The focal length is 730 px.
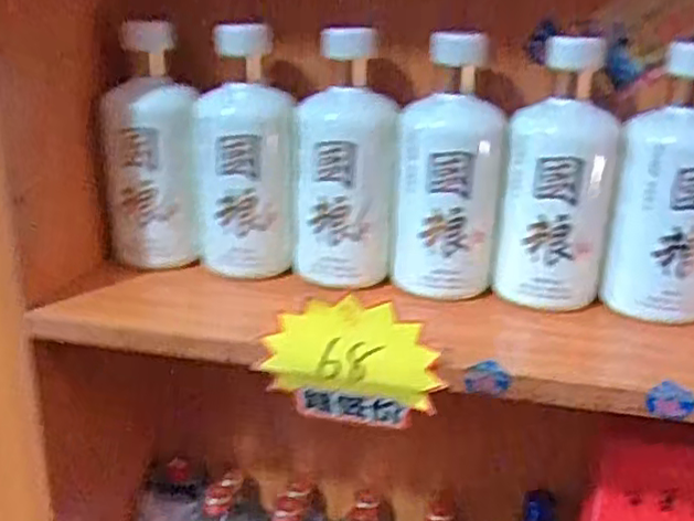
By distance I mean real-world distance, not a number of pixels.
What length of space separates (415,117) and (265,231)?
0.485 feet

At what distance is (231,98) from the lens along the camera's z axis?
567mm

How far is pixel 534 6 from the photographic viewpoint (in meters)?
0.575

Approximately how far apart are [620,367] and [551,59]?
0.226 metres

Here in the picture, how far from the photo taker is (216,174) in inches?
22.88

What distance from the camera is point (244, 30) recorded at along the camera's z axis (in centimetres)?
56.3

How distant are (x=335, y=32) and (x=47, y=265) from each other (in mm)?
297

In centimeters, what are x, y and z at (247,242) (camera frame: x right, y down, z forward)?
(-8.0, -1.5, 59.0)

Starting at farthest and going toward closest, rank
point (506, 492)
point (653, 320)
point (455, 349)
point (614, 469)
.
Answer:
point (506, 492), point (614, 469), point (653, 320), point (455, 349)

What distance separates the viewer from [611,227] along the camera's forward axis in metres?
0.542

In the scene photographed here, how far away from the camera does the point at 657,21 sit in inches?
22.10

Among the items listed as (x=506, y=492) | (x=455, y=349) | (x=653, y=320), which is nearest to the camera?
(x=455, y=349)

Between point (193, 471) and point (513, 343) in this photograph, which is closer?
point (513, 343)

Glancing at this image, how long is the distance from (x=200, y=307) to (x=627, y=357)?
0.308 meters

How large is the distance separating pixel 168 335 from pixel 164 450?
0.266 meters

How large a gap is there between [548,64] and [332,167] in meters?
0.177

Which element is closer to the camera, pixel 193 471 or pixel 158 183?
pixel 158 183

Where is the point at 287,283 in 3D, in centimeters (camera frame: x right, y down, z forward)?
(-4.8, 1.8, 59.0)

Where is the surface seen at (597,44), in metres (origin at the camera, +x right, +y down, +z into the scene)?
(0.184, -0.158, 0.537)

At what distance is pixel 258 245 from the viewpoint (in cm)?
59.0

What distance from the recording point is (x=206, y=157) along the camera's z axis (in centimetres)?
57.8

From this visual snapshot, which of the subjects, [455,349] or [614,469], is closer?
[455,349]

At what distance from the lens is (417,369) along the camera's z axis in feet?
1.572
